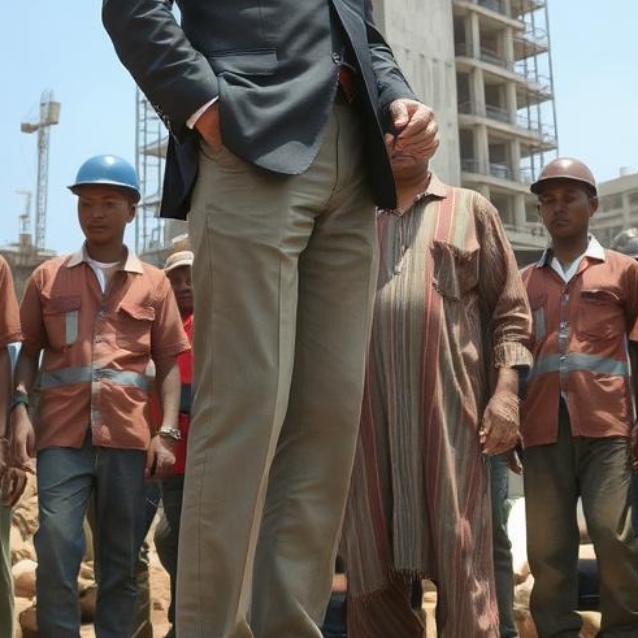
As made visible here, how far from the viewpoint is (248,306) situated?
9.28 ft

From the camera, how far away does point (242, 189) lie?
9.29ft

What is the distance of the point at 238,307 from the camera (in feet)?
9.28

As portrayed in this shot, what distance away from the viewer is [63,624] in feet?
19.3

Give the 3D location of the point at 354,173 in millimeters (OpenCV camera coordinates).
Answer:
(86, -357, 3054)

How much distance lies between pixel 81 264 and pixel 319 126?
3439mm

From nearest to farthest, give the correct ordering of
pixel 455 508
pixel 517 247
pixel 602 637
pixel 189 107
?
pixel 189 107 < pixel 455 508 < pixel 602 637 < pixel 517 247

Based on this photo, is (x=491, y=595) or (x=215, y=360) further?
(x=491, y=595)

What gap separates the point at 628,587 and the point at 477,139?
44467 millimetres

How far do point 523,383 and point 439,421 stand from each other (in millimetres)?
1844

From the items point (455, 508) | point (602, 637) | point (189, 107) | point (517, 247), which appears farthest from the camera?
point (517, 247)

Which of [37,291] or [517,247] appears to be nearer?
[37,291]

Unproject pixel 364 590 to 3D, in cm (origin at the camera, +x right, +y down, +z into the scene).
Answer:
(16, 94, 447)

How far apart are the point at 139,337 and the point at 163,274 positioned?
0.49 m

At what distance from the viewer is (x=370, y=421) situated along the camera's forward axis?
14.8 feet

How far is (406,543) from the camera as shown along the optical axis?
14.3ft

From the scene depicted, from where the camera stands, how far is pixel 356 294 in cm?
306

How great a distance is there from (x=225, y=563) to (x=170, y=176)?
898 millimetres

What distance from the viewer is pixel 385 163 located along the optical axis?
3069mm

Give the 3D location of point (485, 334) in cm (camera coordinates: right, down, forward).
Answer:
(66, 6, 495)

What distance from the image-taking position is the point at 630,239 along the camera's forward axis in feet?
34.1

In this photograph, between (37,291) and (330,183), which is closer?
(330,183)

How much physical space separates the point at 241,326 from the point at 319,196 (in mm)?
362
